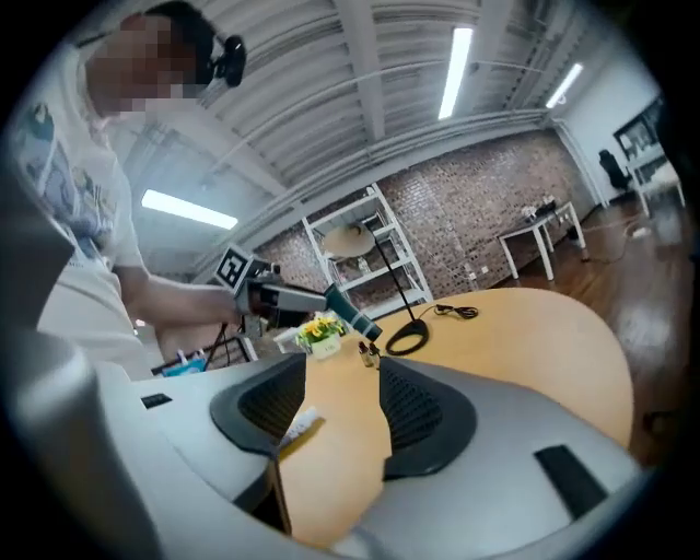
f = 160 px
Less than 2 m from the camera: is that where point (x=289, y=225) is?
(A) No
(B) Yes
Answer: A
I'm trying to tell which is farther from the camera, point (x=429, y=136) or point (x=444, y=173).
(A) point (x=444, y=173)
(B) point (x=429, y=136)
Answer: A
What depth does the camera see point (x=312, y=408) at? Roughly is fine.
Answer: 0.3 m.
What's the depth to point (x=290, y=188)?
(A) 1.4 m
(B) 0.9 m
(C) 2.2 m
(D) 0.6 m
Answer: C
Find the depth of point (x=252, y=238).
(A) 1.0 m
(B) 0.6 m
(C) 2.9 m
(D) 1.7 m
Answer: C
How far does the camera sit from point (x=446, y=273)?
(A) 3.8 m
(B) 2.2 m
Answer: B
